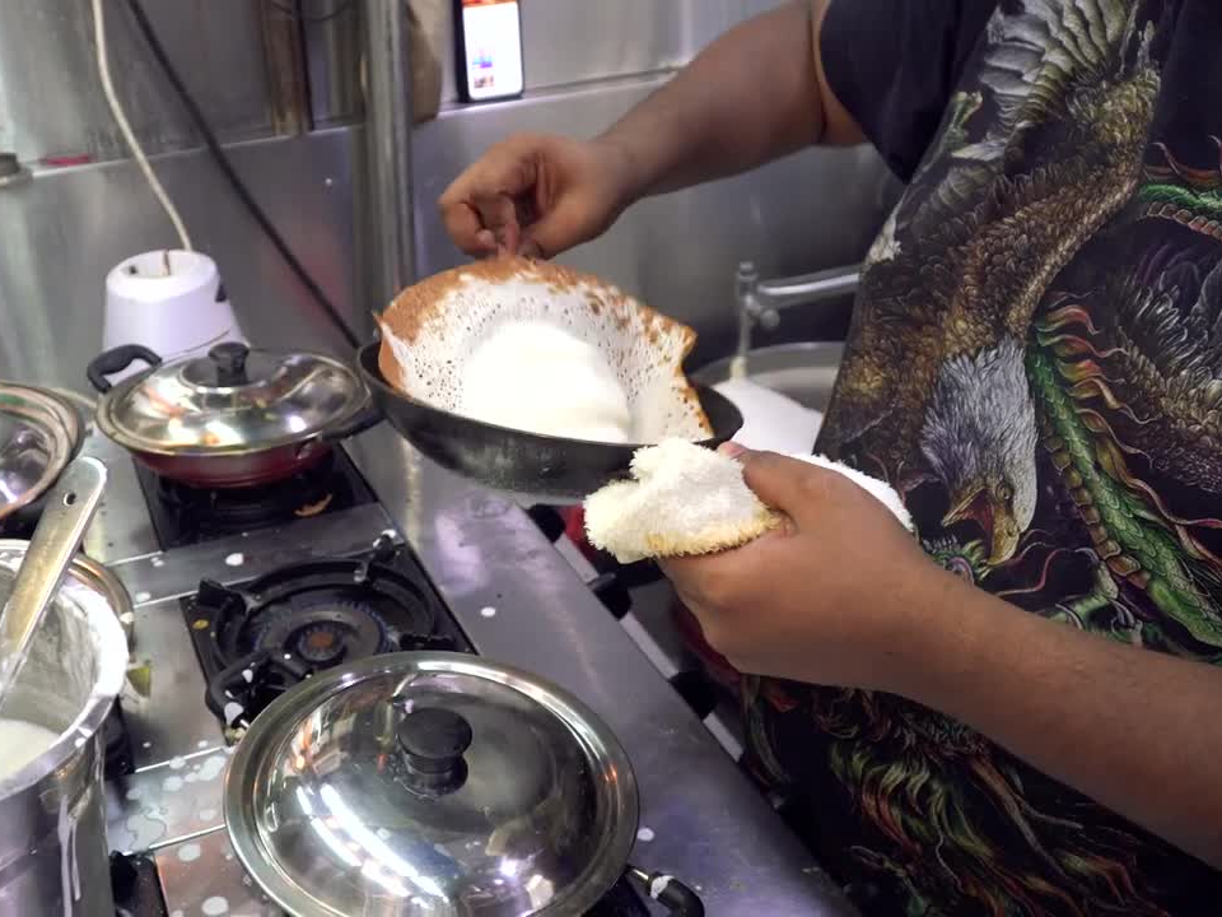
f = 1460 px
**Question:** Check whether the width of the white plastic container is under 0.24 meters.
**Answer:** yes

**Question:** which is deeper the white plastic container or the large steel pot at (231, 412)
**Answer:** The white plastic container is farther.

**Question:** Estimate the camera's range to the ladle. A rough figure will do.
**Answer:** The depth is 0.70 meters.

